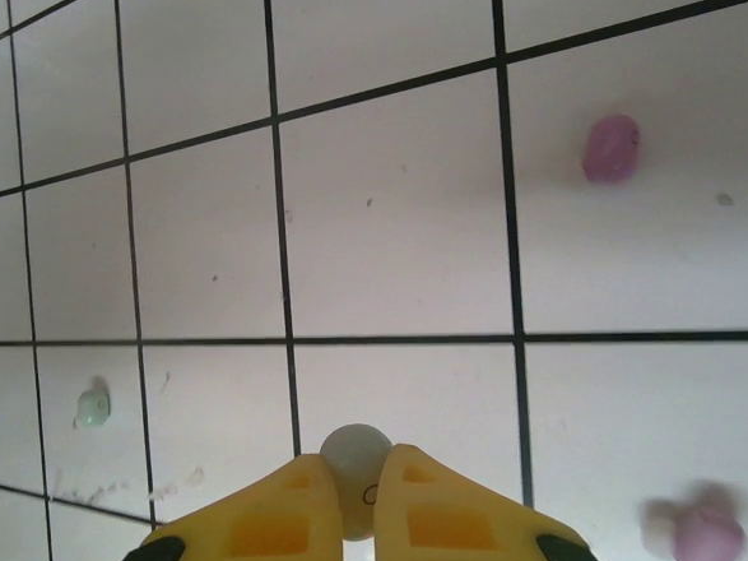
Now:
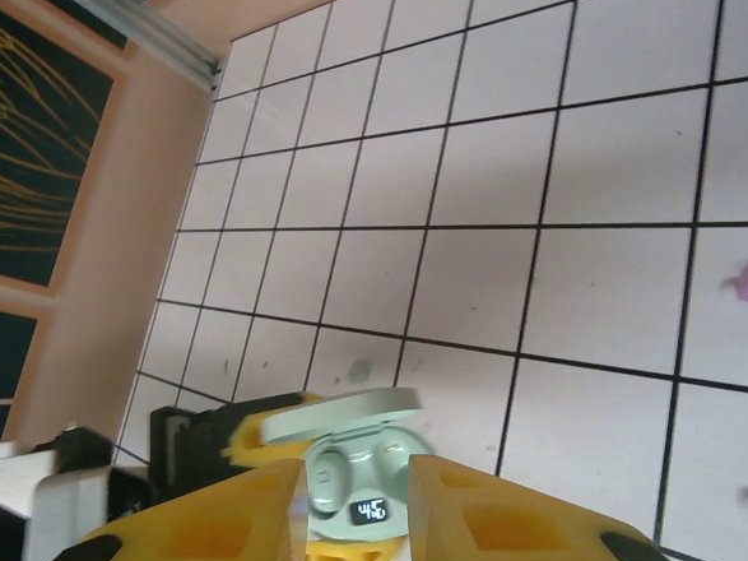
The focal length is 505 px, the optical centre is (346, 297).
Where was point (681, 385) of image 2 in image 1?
[526, 348]
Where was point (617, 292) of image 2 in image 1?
[406, 209]
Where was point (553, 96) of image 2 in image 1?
out of view
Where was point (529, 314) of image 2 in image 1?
[291, 272]
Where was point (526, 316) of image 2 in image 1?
[288, 277]
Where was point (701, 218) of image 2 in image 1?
[508, 46]
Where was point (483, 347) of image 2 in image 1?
[242, 338]
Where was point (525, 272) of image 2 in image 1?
[271, 203]
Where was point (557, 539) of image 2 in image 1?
on the gripper
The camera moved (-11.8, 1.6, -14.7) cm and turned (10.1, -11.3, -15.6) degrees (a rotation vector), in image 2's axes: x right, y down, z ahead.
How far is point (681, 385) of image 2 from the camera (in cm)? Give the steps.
In image 1: (526, 348)
Lens distortion: small
With the camera's turn undone = (526, 348) rotated by (-10.1, 11.3, 15.6) degrees = (622, 518)
Shift in y = 518 - 385 = 133 px
Pixels from centre = 518 - 297 = 221 px
Depth = (focal length * move down - pixels from centre * move ahead) / shift = (505 * 1.6 - 221 * (-14.7)) / 133 = (808 - (-3248.7)) / 133 = 4056.7 / 133 = 30.5 cm
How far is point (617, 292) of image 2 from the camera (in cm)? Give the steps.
In image 1: (406, 209)
Lens distortion: small
With the camera's turn undone = (406, 209) rotated by (-10.1, 11.3, 15.6) degrees = (519, 330)
Shift in x = 519 - 617 = -98 px
Pixels from centre = 519 - 346 = 173 px
Depth = (focal length * move right - pixels from centre * move ahead) / shift = (505 * (-11.8) - 173 * (-14.7)) / (-98) = (-5959 - (-2543.1)) / (-98) = -3415.9 / (-98) = 34.9 cm
